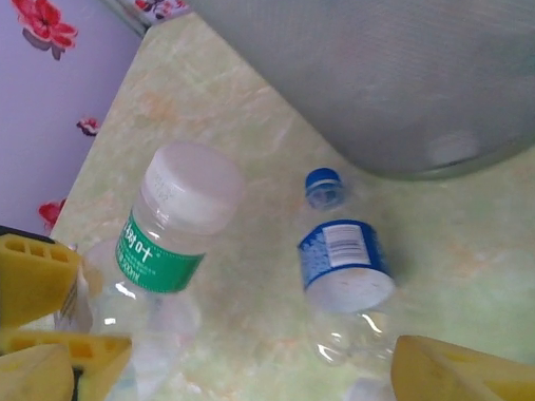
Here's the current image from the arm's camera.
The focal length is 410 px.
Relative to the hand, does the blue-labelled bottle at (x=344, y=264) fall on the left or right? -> right
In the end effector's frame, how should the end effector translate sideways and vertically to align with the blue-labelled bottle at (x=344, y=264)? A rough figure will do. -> 7cm to the right / 7cm down
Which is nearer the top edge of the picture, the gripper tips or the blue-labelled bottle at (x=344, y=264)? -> the blue-labelled bottle at (x=344, y=264)
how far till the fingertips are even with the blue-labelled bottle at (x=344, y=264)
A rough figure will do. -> 15cm
